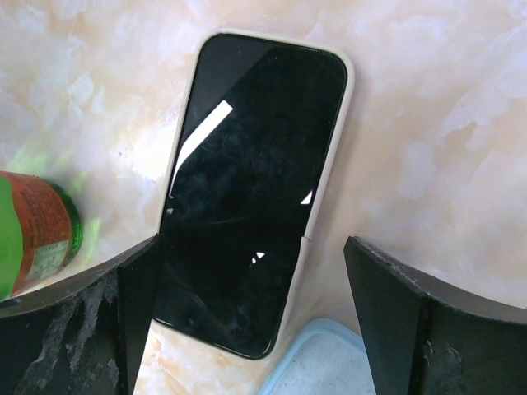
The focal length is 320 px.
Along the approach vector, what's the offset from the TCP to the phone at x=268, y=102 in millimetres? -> Approx. 46 mm
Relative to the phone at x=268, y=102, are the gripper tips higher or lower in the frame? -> Lower
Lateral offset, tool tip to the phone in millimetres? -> Right: 6 mm
